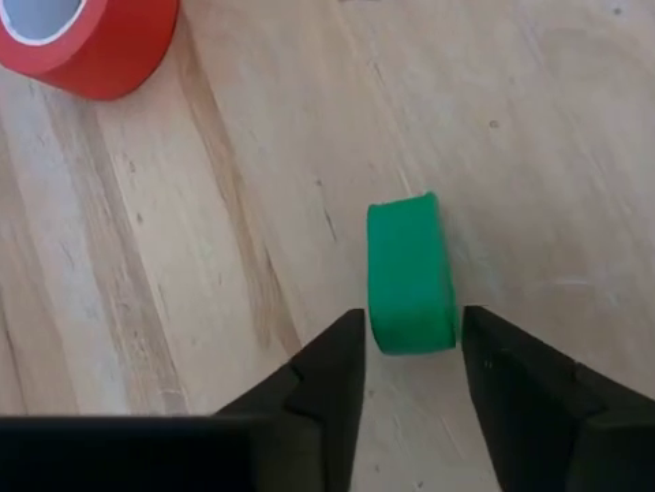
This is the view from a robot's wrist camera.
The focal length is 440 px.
<question>Suppose the small green block @ (411, 278) is pushed on its right side, camera view. Does it slide toward the red tape roll?</question>
<answer>yes</answer>
<question>If a tracker's offset is estimated x minus true x (rightward positive), and it put the estimate on the small green block @ (411, 278) when the truth was the red tape roll, is the offset negative or positive?</question>
<answer>positive</answer>
